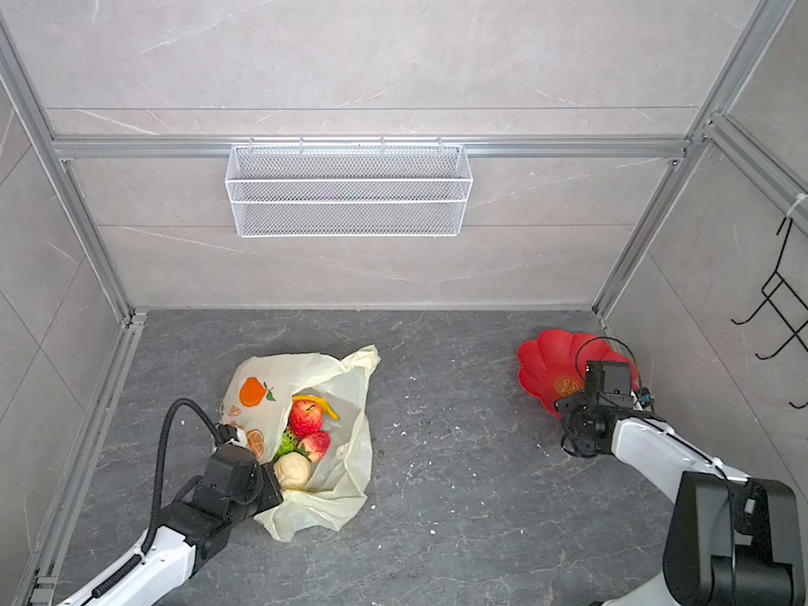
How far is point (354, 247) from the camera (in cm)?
113.4
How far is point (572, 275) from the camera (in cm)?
119.4
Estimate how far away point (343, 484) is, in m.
0.893
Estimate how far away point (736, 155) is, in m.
0.822
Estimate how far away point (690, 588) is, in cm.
46.6
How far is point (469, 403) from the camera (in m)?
1.058
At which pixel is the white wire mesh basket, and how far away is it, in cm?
(315, 196), 95.4 cm
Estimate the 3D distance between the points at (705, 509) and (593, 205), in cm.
77.1
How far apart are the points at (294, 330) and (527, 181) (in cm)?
59.6
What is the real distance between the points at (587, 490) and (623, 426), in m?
0.343
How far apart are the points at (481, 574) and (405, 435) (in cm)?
28.6
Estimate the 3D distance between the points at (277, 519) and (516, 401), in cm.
56.4
